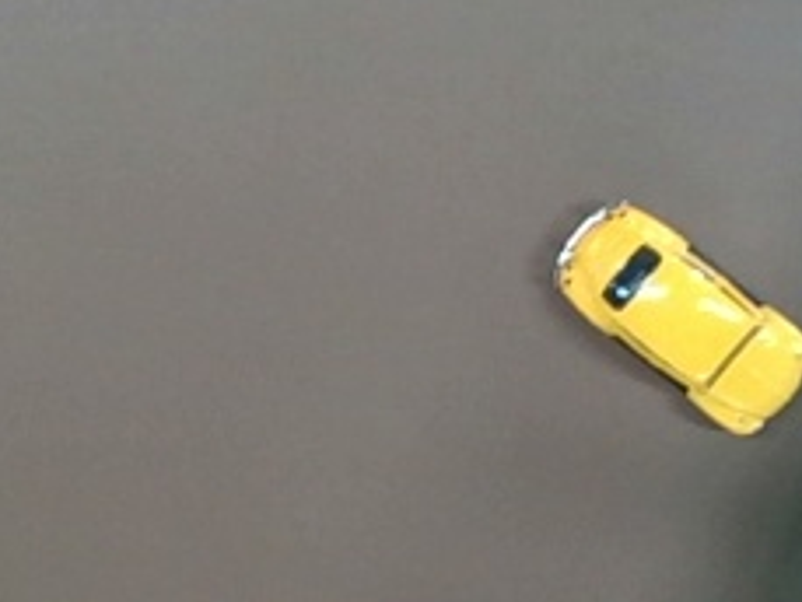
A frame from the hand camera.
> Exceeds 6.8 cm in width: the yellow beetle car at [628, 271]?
no
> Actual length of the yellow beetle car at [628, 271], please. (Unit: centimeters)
roughly 10.5 cm
